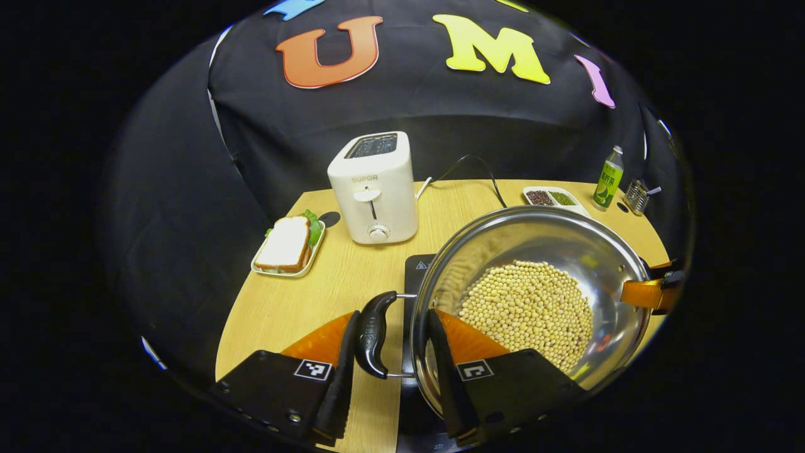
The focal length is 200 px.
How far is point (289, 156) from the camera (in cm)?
50.0
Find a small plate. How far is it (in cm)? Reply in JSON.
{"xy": [305, 269], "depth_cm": 28.7}
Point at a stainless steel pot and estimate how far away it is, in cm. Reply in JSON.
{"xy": [529, 233], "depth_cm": 18.0}
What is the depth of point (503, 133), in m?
0.448
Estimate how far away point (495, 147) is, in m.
0.480
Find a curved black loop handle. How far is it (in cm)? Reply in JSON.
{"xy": [370, 338], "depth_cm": 10.7}
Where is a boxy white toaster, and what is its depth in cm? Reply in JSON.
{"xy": [370, 172], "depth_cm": 24.1}
